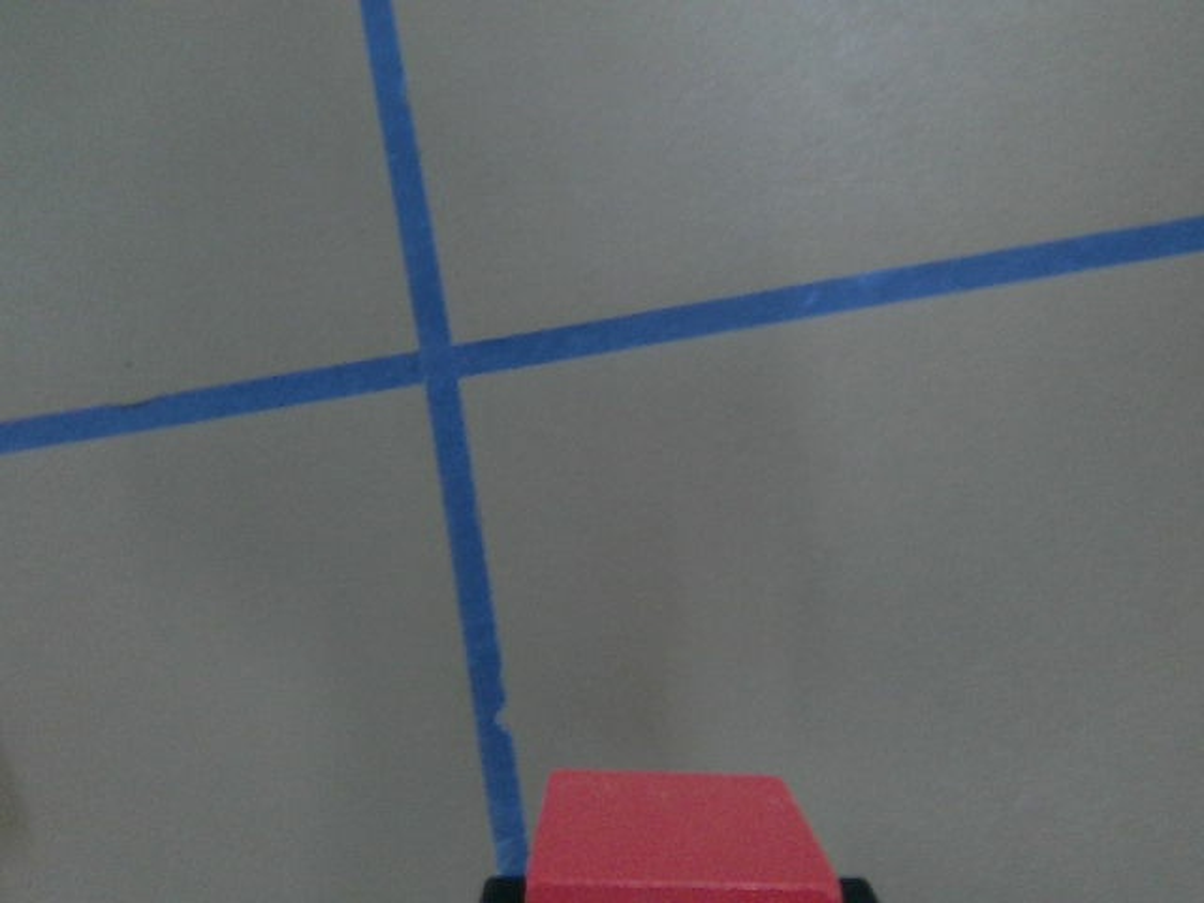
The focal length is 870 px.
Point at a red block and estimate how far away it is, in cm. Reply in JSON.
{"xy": [625, 836], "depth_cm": 14.8}
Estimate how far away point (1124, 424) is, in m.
0.234
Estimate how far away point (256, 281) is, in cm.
26.2
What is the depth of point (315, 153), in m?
0.263
